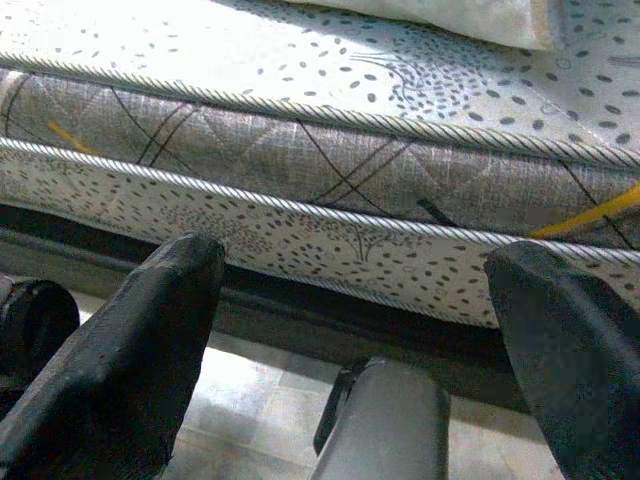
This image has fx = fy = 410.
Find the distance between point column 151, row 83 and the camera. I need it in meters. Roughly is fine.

0.28 meters

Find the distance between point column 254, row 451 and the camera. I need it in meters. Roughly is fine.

0.53 meters

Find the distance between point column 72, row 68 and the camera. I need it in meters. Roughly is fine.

0.29 meters

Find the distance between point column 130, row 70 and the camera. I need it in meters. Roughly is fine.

0.29 meters

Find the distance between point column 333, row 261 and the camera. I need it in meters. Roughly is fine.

0.34 meters

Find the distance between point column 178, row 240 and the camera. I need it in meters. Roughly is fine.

0.09 meters

